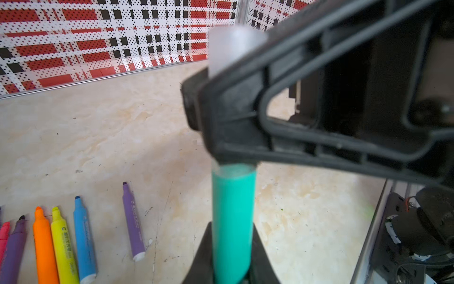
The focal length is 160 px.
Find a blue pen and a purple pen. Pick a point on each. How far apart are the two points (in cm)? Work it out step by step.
Blue pen: pixel (85, 251), depth ~ 21.2 cm
Purple pen: pixel (137, 247), depth ~ 22.2 cm
Gap across the image ~ 6.3 cm
Depth gap = 22.2 - 21.2 = 1.0 cm
Straight-line distance = sqrt(gap across the image**2 + depth gap**2) = sqrt(6.3**2 + 1.0**2) = 6.4 cm
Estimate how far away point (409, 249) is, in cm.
27.9
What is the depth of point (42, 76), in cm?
43.4
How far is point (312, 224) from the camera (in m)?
0.30
